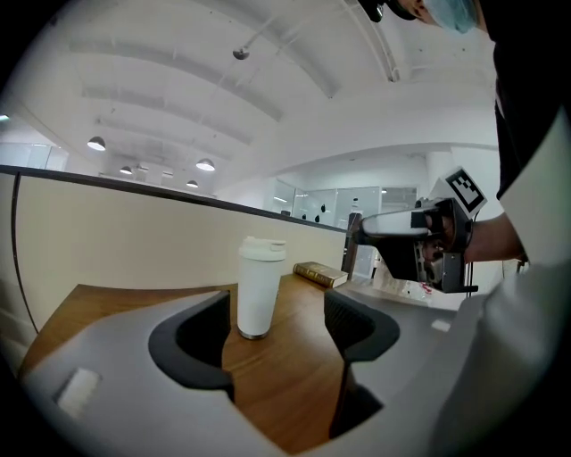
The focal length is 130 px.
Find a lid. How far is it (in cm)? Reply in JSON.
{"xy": [254, 248], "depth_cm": 21.0}
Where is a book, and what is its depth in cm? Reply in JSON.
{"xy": [327, 277], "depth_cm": 53.1}
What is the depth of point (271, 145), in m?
3.18
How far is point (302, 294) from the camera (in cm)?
44.7
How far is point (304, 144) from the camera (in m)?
2.42
